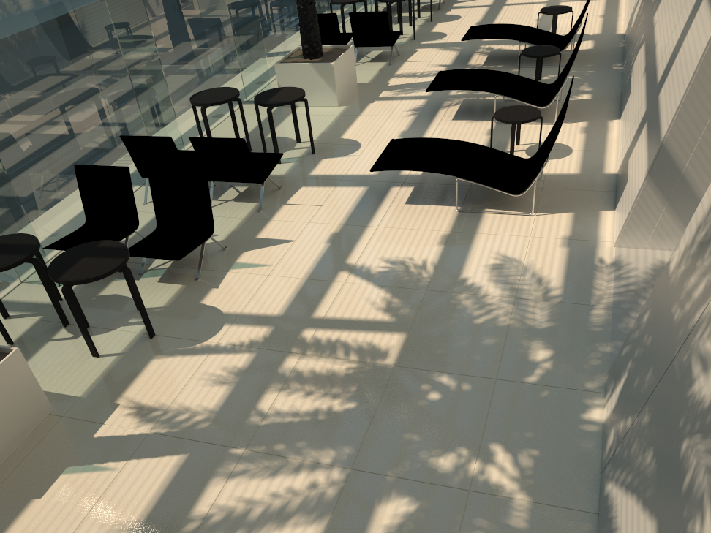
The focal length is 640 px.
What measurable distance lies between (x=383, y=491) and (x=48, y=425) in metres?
2.79

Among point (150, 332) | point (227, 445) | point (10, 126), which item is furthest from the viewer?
point (10, 126)

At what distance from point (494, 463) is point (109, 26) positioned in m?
6.96

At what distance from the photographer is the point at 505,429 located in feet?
14.5

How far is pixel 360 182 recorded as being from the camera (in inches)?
325

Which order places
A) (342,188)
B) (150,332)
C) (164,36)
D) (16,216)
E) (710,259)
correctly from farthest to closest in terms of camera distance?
1. (164,36)
2. (342,188)
3. (16,216)
4. (150,332)
5. (710,259)

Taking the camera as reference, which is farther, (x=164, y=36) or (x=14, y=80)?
(x=164, y=36)

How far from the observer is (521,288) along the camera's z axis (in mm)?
5921

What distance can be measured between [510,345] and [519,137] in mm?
4220

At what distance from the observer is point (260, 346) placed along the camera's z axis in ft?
18.2

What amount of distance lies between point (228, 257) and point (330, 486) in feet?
11.3

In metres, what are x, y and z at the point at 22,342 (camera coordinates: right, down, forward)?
(-3.13, 0.71, 5.98)

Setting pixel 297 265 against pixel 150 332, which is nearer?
pixel 150 332

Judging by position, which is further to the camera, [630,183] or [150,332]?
[630,183]

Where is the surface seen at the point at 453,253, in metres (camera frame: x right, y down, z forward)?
(0.99, -0.12, 6.58)

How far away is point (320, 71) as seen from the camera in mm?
10598

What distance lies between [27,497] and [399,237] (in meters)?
4.31

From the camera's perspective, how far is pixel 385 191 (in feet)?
26.1

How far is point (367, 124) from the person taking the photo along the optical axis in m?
9.98

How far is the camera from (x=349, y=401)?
4.84 metres

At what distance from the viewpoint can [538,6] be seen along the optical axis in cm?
1504

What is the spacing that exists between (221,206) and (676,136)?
16.4 ft

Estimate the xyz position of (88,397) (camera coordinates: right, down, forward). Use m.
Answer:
(-2.22, 1.07, 5.19)
